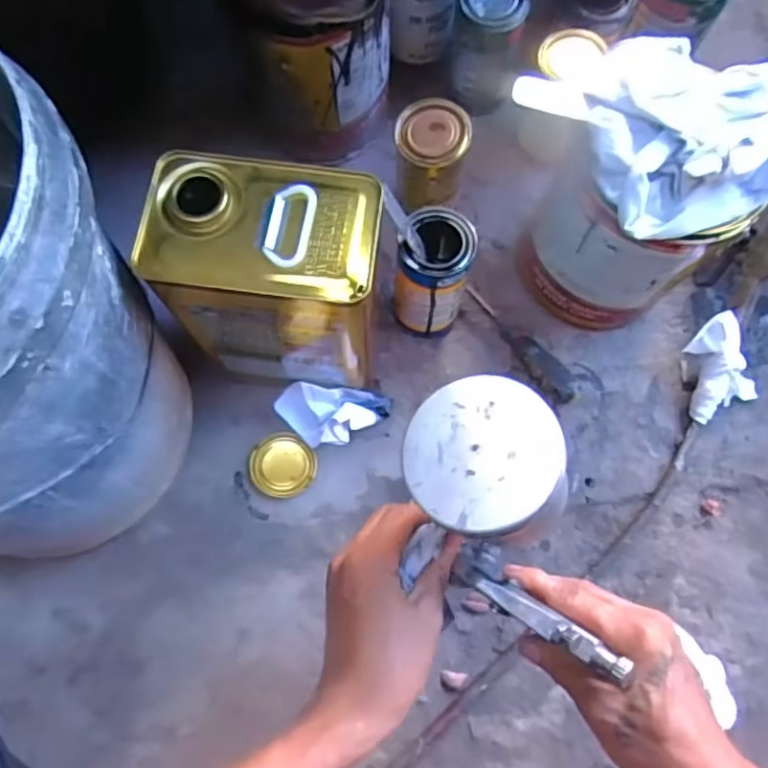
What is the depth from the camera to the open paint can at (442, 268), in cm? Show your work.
Edges: (449, 209), (412, 332)
True size parallel to the image plane ≈ 13.0 cm
Size in pixels = √((449 − 412)² + (332 − 209)²) = 128 px
Focal length ≈ 620 px
Depth = focal length × true size ÷ size in pixels = 620 × 13.0 ÷ 128 = 63.0 cm
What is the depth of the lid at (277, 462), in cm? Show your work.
Edges: (247, 465), (317, 465)
True size parallel to the image plane ≈ 7.1 cm
Size in pixels = 317 − 247 = 70 px
Depth = focal length × true size ÷ size in pixels = 620 × 7.1 ÷ 70 = 62.9 cm
